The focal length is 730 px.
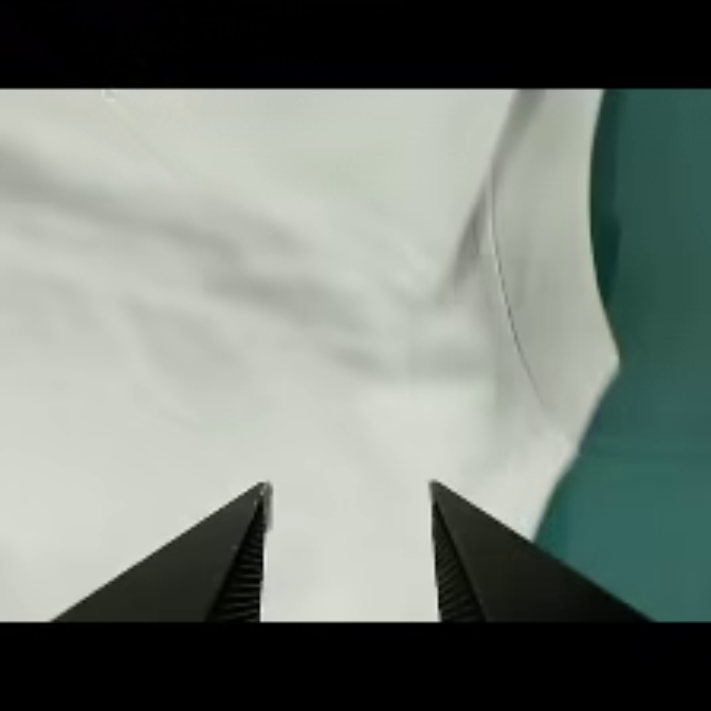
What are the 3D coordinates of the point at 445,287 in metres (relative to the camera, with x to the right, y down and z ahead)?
(0.047, -0.037, 0.247)

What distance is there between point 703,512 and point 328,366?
0.148 m

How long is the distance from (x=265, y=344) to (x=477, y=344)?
0.250 feet

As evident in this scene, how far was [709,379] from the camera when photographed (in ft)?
0.809

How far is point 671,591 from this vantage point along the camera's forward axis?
0.287 meters

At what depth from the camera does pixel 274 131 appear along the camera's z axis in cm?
23.3

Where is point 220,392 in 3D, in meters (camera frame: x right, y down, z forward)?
(-0.034, -0.001, 0.280)

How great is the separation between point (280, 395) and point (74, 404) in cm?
8.6

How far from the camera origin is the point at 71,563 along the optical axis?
0.335m

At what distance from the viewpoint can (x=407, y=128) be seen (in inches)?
8.92

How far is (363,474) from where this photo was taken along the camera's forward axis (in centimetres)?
28.6

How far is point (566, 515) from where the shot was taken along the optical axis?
0.280 meters

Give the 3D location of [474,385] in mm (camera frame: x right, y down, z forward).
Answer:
(60, -3, 261)

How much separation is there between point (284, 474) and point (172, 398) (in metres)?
0.054

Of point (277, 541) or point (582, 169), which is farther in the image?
point (277, 541)

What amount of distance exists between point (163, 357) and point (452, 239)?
0.115 meters

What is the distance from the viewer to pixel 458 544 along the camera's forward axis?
5.25 inches

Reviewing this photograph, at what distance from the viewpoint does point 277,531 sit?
0.306 metres

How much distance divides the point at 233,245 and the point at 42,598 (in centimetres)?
20.4
